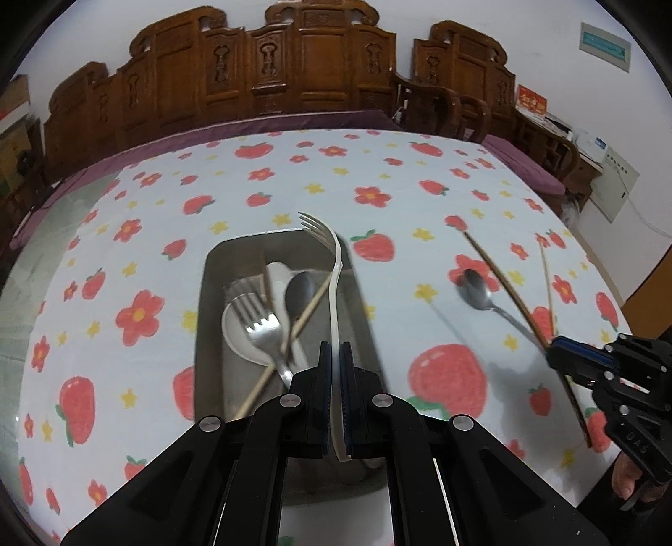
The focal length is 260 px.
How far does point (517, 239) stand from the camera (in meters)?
0.33

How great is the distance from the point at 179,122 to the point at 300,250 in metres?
1.21

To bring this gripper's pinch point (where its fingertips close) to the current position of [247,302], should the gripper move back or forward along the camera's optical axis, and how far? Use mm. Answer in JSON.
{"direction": "forward", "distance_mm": 72}

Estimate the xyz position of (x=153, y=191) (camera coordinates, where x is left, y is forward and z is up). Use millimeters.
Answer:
(340, 369, 176)

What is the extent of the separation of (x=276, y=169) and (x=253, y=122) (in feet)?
2.39

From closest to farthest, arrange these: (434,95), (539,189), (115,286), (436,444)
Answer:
(436,444), (115,286), (434,95), (539,189)

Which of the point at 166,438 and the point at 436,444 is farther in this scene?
the point at 166,438

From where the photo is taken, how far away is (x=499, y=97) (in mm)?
975

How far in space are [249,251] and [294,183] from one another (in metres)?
0.19

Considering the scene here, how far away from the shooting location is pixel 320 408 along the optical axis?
7.9cm

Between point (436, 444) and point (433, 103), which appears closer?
point (436, 444)

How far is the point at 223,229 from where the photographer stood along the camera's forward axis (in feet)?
1.00

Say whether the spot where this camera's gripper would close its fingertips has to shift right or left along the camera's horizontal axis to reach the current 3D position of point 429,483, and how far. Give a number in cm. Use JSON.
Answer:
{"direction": "right", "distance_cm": 2.2}

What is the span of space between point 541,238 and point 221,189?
55.1cm

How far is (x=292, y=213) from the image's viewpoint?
326mm

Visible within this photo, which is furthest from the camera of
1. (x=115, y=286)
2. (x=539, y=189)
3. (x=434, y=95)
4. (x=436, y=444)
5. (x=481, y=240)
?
(x=539, y=189)

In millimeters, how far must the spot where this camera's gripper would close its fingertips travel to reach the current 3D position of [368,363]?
72

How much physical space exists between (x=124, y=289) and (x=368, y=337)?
11.41 inches

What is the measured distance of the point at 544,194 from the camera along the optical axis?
792 mm

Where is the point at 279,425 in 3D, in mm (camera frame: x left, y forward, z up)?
(16, 67, -41)

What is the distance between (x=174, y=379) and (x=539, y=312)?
407 millimetres

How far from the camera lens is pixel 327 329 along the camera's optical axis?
0.23 metres

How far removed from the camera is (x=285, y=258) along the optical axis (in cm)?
24.4

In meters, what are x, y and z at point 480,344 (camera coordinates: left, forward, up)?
(-0.144, 0.224, -0.059)

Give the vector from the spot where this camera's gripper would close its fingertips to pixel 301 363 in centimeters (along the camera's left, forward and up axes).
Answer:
(2.7, 6.7, -2.7)

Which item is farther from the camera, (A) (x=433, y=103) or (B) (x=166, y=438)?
(A) (x=433, y=103)

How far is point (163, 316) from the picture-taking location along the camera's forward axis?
22.2 centimetres
